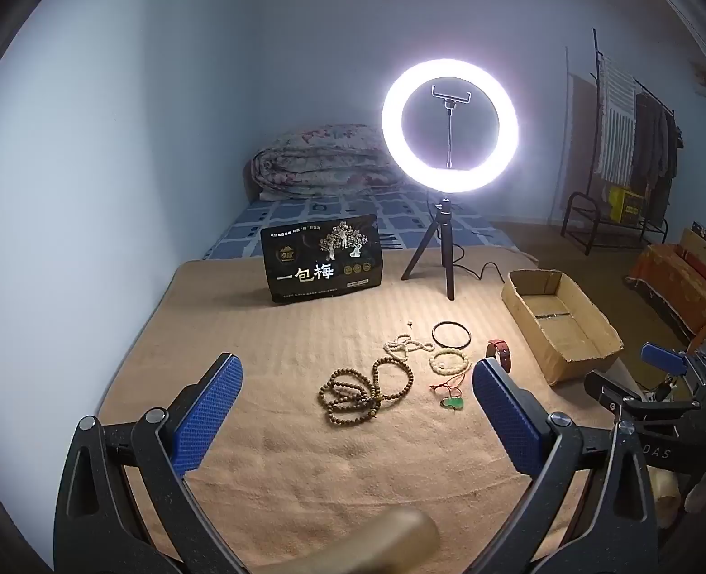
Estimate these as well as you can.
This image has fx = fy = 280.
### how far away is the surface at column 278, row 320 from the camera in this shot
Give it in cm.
50.9 cm

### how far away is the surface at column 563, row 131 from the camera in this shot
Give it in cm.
143.8 cm

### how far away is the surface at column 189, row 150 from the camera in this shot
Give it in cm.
64.6 cm

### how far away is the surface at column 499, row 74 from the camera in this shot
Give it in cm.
126.8 cm

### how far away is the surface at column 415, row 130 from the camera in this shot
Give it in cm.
44.0 cm

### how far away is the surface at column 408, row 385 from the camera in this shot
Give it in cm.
37.6 cm

